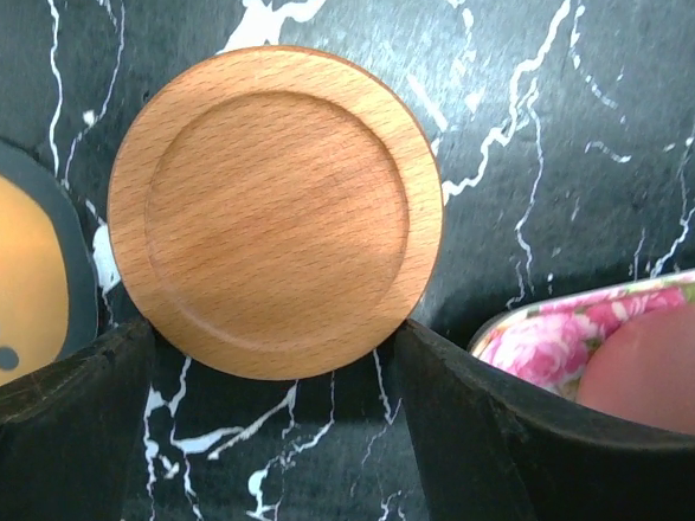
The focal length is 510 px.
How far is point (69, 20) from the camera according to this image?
4.78 inches

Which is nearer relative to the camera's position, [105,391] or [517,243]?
[105,391]

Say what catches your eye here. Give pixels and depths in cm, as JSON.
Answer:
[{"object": "wooden coaster", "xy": [276, 211], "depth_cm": 12.7}, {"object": "pink cup", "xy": [688, 371], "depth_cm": 13.1}, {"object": "tray", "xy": [546, 333], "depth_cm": 15.8}]

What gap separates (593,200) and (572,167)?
0.039 feet

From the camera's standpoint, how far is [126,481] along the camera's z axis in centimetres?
11.9

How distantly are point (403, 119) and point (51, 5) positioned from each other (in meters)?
0.092

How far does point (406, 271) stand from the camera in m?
0.133

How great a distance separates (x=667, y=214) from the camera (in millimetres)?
157

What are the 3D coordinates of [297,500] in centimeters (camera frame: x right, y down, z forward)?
(-1.6, 7.9, 16.5)

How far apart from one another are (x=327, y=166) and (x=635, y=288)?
8.7cm

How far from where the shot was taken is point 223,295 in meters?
0.132

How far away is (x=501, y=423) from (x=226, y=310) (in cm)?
7.5

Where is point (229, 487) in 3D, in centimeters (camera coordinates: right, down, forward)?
(-3.8, 7.4, 16.1)

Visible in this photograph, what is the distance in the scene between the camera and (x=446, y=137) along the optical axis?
0.468ft

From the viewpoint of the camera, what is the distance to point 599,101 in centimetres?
14.6

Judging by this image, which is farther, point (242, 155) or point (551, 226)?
point (551, 226)

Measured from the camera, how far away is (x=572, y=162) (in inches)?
5.88

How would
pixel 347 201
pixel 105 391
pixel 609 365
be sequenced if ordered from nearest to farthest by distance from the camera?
pixel 105 391
pixel 347 201
pixel 609 365
